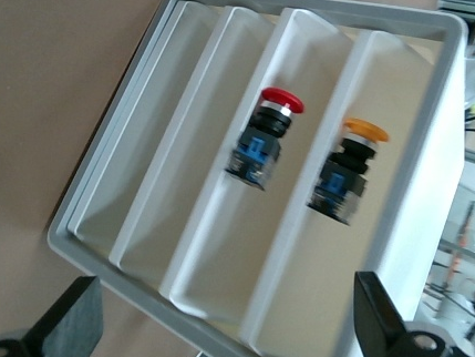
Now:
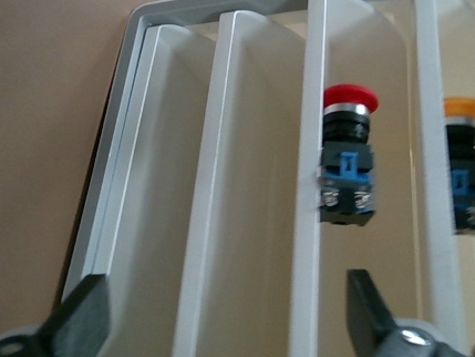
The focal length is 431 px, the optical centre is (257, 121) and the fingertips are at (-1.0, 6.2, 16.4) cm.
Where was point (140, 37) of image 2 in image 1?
[170, 6]
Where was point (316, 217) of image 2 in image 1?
[221, 175]
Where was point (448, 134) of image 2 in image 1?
[344, 147]
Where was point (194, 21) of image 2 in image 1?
[213, 4]
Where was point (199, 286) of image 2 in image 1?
[147, 194]
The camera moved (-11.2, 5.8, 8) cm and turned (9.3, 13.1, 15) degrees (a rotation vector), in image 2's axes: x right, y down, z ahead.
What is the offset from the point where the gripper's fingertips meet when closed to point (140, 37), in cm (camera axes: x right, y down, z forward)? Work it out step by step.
Match in image 1: (170, 6)
Lens distortion: small
Without the rotation = (170, 6) rotated by (-9.3, -13.1, -15) degrees = (45, 113)
Shift in x = 45 - 140 = -95 px
Pixels from centre = 45 - 257 = -212 px
Depth = (focal length × move right - pixels from centre × move ahead) / shift = (431 × (-11.2) - (-212) × 8) / (-95) = (-4827.2 - (-1696)) / (-95) = -3131.2 / (-95) = 33.0 cm
Right of the camera = (x - centre x) × depth / focal length = (140 - 257) × 33.0 / 431 = -9.0 cm
Down from the camera = (y - centre y) × depth / focal length = (37 - 121) × 33.0 / 431 = -6.4 cm
From the fingertips = (right, down, depth) - fingertips = (-9.0, -6.4, 33.0) - (-1.0, 6.2, 16.4) = (-8.0, -12.6, 16.6) cm
If I closed now, would that point be between the fingertips? no
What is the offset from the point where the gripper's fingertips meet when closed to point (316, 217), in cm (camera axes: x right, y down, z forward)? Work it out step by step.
Match in image 1: (221, 175)
Lens distortion: small
Without the rotation = (221, 175) rotated by (-9.3, -13.1, -15) degrees = (142, 273)
Shift in x = 142 - 316 = -174 px
Pixels from centre = 142 - 257 = -115 px
Depth = (focal length × move right - pixels from centre × move ahead) / shift = (431 × (-11.2) - (-115) × 8) / (-174) = (-4827.2 - (-920)) / (-174) = -3907.2 / (-174) = 22.5 cm
Right of the camera = (x - centre x) × depth / focal length = (316 - 257) × 22.5 / 431 = 3.1 cm
Down from the camera = (y - centre y) × depth / focal length = (217 - 121) × 22.5 / 431 = 5.0 cm
From the fingertips = (right, down, depth) - fingertips = (3.1, 5.0, 22.5) - (-1.0, 6.2, 16.4) = (4.1, -1.2, 6.1) cm
If I closed now, would that point be between the fingertips? no
